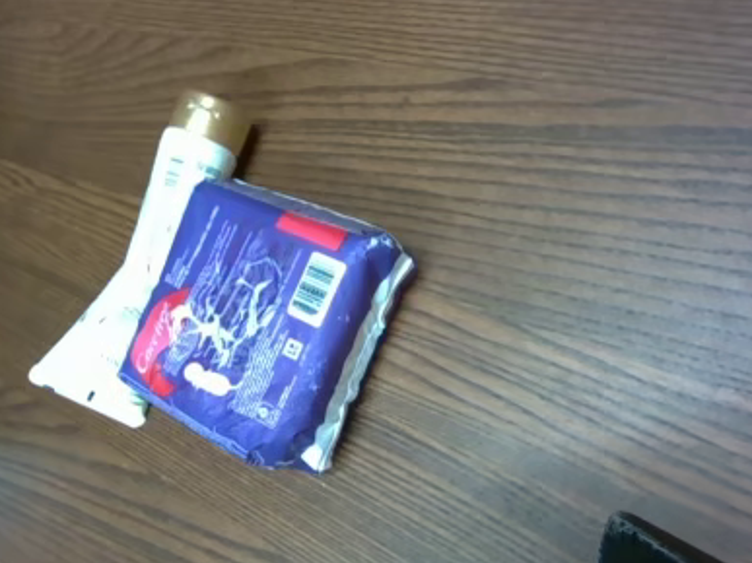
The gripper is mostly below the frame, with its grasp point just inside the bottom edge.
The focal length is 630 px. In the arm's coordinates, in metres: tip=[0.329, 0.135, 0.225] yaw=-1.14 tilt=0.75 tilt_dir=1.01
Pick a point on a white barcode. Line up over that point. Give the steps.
White barcode: at (325, 268)
Where the gripper would land: (514, 466)
Offset right in the image ≈ -0.073 m
Offset up in the image ≈ 0.092 m
Image right, in the arm's axes = (cos(yaw), sin(yaw)) = (cos(-1.14), sin(-1.14)) = (0.418, -0.909)
Image up, in the arm's axes = (-sin(yaw), cos(yaw)) = (0.909, 0.418)
Move = offset right × image right + offset up × image up = -0.073 × (0.418, -0.909) + 0.092 × (0.909, 0.418) = (0.053, 0.105) m
Goal = tip + move = (0.329, 0.135) + (0.053, 0.105) = (0.382, 0.240) m
Distance to move = √(0.053² + 0.105²) = 0.118 m
Lined up before the move (within 0.02 m)? 0.118 ≥ 0.02, so no
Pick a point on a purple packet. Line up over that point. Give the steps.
Purple packet: at (261, 327)
Where the gripper would land: (514, 466)
Offset right in the image ≈ -0.108 m
Offset up in the image ≈ 0.066 m
Image right, in the arm's axes = (cos(yaw), sin(yaw)) = (cos(-1.14), sin(-1.14)) = (0.418, -0.909)
Image up, in the arm's axes = (-sin(yaw), cos(yaw)) = (0.909, 0.418)
Move = offset right × image right + offset up × image up = -0.108 × (0.418, -0.909) + 0.066 × (0.909, 0.418) = (0.015, 0.126) m
Goal = tip + move = (0.329, 0.135) + (0.015, 0.126) = (0.344, 0.261) m
Distance to move = √(0.015² + 0.126²) = 0.127 m
Lined up before the move (within 0.02 m)? 0.127 ≥ 0.02, so no
